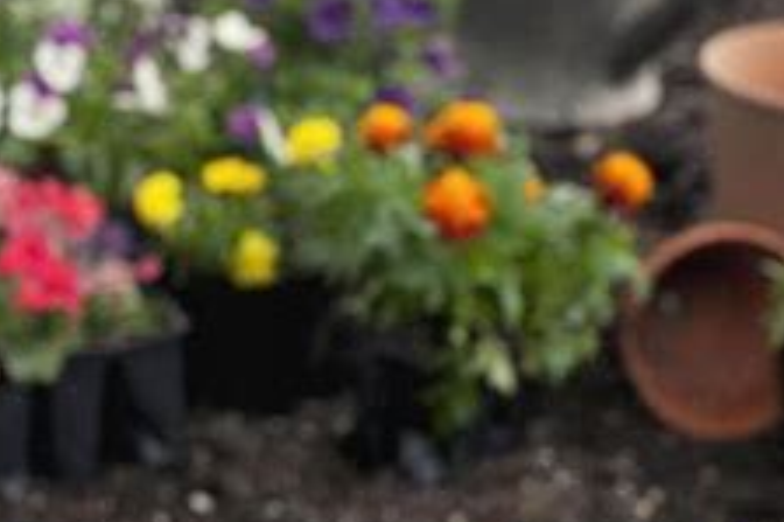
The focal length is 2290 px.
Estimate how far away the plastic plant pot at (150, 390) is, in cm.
256.8
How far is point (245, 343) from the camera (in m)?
2.67
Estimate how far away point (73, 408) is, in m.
2.53
